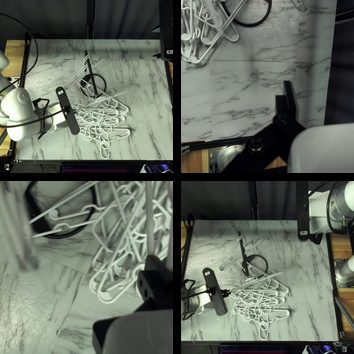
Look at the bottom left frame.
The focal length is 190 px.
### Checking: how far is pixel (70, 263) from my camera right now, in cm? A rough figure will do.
39

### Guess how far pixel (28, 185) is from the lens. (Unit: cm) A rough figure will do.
43

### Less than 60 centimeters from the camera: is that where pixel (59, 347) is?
yes

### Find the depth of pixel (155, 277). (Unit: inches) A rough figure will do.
5

